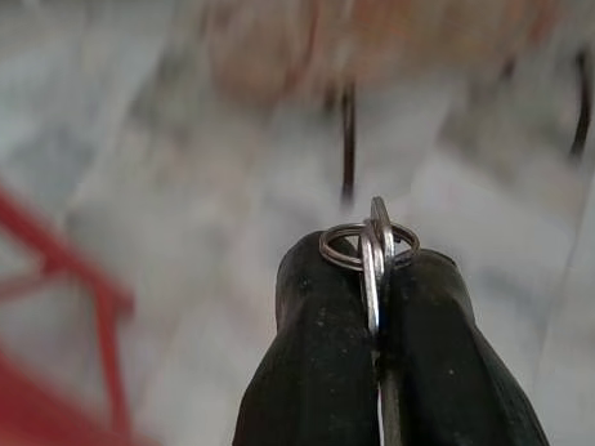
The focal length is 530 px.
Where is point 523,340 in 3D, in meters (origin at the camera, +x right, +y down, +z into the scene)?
(0.360, 0.188, 0.797)

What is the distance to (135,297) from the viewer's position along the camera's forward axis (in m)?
0.88

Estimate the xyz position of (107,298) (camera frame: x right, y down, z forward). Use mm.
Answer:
(-275, 111, 775)

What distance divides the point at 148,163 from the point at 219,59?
374 mm

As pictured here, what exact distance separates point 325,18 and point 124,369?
59.4cm

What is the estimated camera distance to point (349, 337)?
70 millimetres

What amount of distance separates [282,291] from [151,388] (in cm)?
78.8

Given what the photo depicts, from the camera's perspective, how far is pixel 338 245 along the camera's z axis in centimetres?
9.0

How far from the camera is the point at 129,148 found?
105.8cm

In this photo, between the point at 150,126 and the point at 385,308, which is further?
the point at 150,126

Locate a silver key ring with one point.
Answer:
[367, 246]

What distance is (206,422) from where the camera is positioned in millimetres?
765

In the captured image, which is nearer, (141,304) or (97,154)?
(141,304)

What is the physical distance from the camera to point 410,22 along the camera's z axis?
0.73 m

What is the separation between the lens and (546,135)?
1006 mm

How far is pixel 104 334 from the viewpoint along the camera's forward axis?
2.385 feet

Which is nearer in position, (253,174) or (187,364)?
(187,364)

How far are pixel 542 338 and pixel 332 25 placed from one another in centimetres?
57.3
